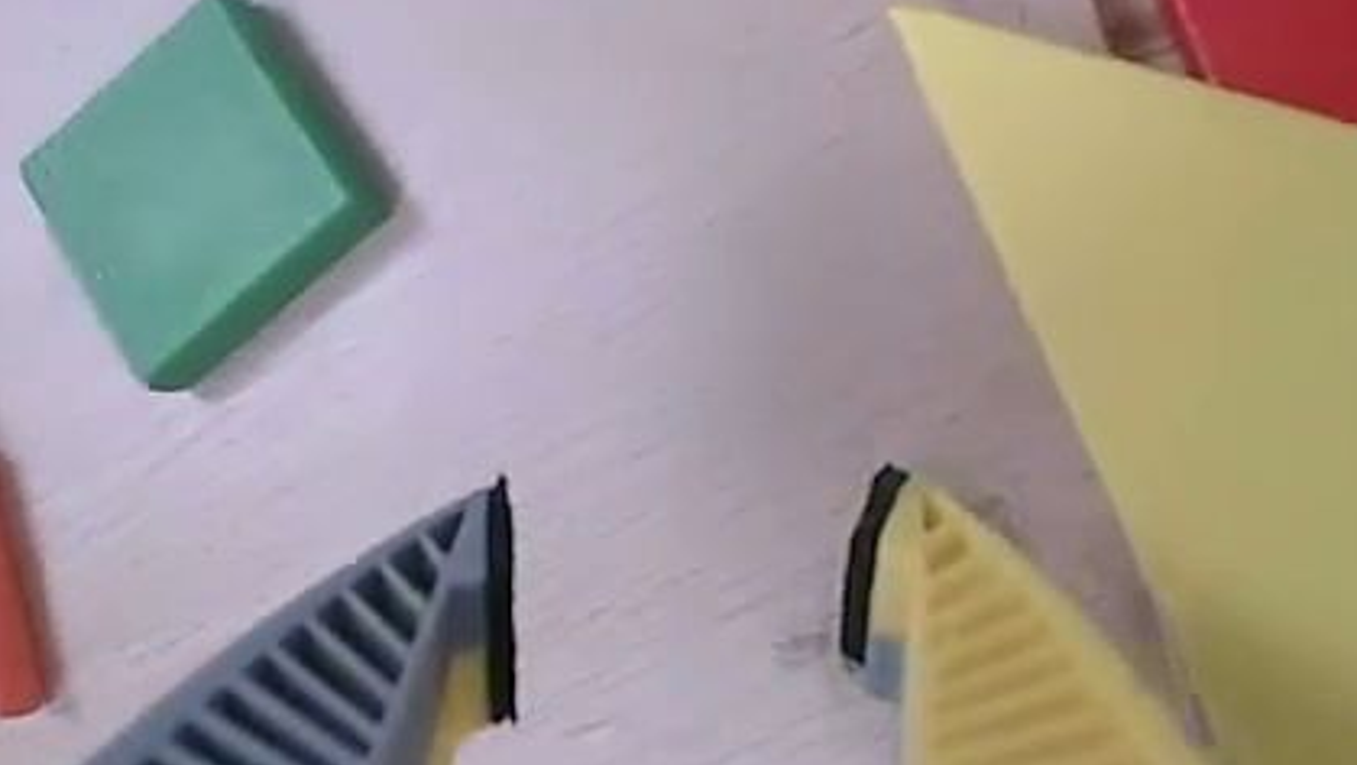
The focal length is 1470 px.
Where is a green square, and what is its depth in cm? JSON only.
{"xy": [202, 183], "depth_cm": 17.6}
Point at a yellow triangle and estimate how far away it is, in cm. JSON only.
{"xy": [1297, 400], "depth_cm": 13.7}
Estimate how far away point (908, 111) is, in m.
0.156
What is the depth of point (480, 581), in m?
0.112
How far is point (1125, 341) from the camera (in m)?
0.142
